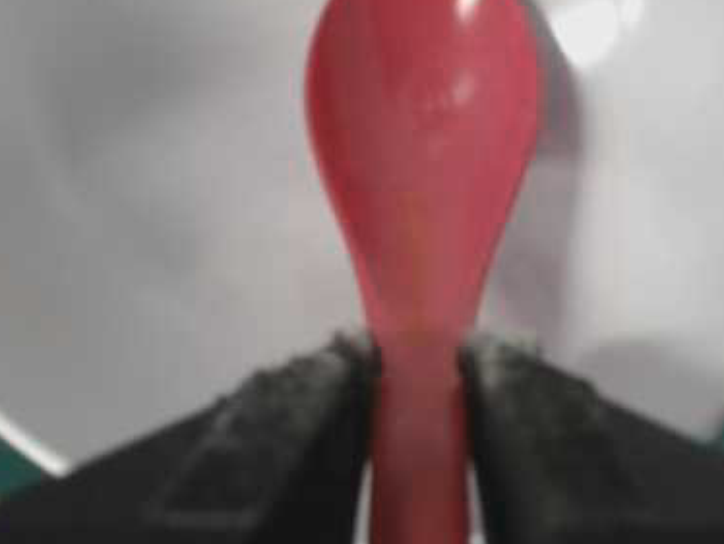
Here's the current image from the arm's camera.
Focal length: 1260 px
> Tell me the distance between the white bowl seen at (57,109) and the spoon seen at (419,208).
5.8 cm.
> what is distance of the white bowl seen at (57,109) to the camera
19.4 cm.
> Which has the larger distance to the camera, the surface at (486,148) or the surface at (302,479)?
The surface at (486,148).
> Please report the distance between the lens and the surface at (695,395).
16.1 cm.
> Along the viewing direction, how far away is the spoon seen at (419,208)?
17.8 cm.
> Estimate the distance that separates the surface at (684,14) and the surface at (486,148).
3.6 cm.
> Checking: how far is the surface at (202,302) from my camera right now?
19.4 cm.
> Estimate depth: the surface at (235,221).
20.1 cm.
